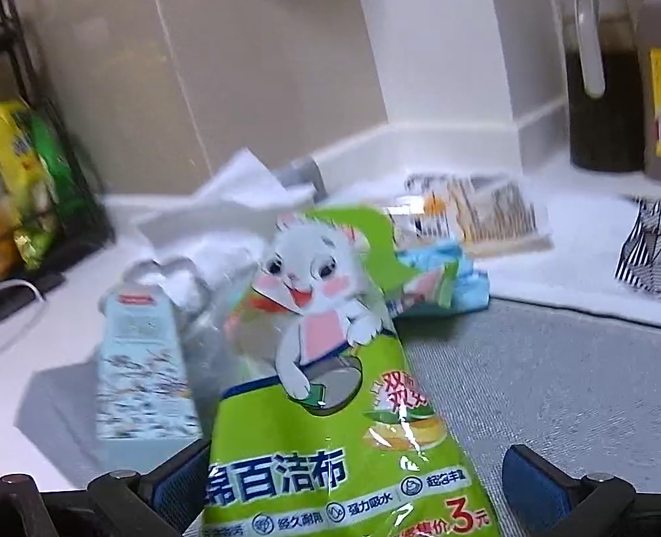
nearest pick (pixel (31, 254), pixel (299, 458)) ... pixel (299, 458)
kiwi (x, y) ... no kiwi in this image
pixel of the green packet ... (336, 419)
